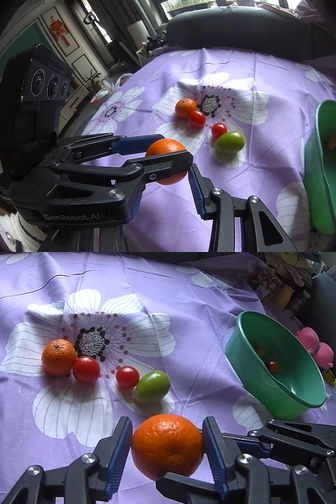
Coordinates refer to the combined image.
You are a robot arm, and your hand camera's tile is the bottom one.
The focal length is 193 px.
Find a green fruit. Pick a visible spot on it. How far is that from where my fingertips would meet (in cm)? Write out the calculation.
Where the fingertips would meet: at (169, 424), depth: about 13.1 cm
Green fruit: at (153, 387), depth: about 20.5 cm
Forward = object depth - fingertip depth = 20.5 - 13.1 = 7.4 cm
Right of the fingertips: about -1.7 cm
Down from the fingertips: about -2.1 cm
Straight-line distance = sqrt(forward^2 + right^2 + down^2) = sqrt(7.4^2 + (-1.7)^2 + (-2.1)^2) = 7.9 cm
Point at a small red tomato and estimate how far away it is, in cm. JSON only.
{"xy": [272, 365], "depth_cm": 33.1}
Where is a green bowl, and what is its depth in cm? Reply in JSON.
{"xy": [250, 363], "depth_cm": 22.9}
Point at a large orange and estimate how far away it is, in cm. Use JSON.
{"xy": [167, 445], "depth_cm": 9.8}
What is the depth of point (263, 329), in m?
0.342
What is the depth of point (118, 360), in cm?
23.8
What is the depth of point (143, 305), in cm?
28.2
